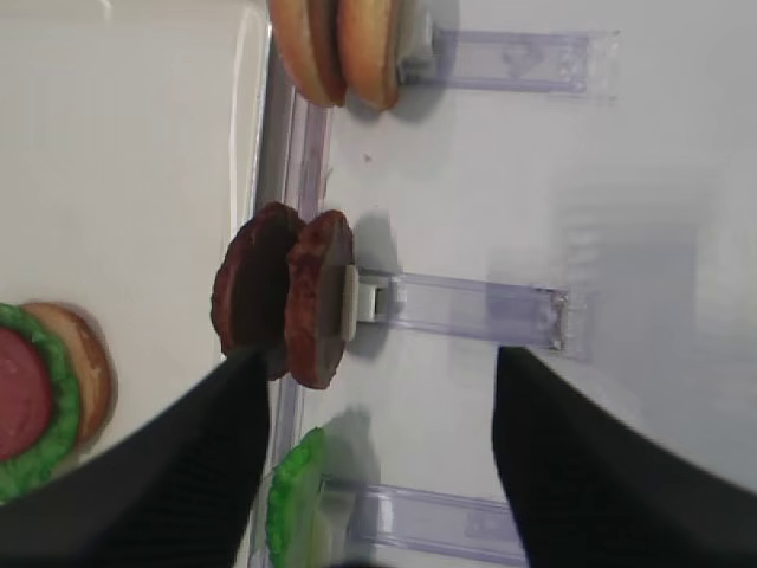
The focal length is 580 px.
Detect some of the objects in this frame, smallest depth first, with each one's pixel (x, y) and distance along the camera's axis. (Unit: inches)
1. toy burger bun: [304, 31], 10.1 in
2. toy burger bun: [368, 30], 10.1 in
3. brown toy meat patty: [323, 250], 10.3 in
4. brown toy meat patty: [250, 292], 10.7 in
5. clear plastic dispenser rail: [565, 64], 12.9 in
6. clear plastic dispenser rail: [499, 314], 13.1 in
7. clear plastic dispenser rail: [459, 527], 13.2 in
8. toy burger bun: [88, 359], 13.8 in
9. white tray: [130, 129], 14.4 in

